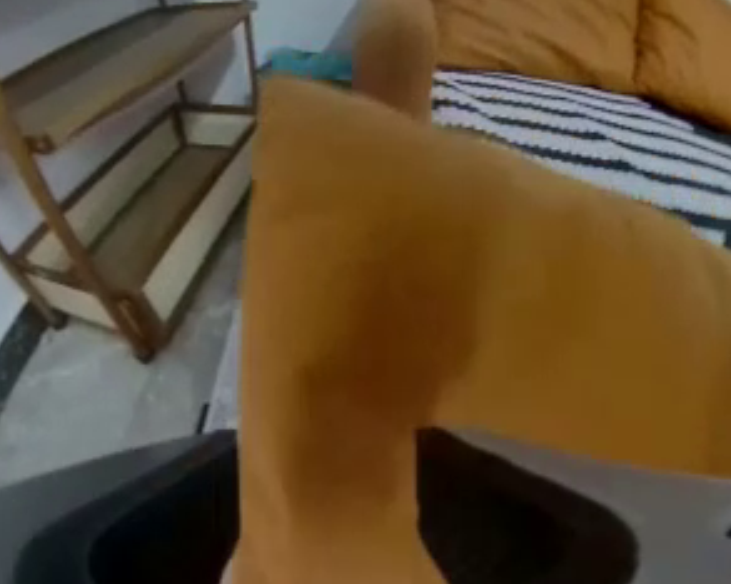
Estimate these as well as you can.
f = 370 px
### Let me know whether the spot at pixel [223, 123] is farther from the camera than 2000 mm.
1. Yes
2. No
2. No

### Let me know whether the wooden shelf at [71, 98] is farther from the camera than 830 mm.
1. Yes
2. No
2. No

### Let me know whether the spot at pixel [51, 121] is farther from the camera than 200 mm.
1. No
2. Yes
2. Yes

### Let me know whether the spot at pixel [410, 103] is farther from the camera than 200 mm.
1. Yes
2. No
1. Yes

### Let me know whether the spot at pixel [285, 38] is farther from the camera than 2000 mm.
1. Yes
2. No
2. No

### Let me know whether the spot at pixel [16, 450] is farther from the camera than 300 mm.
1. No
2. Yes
2. Yes

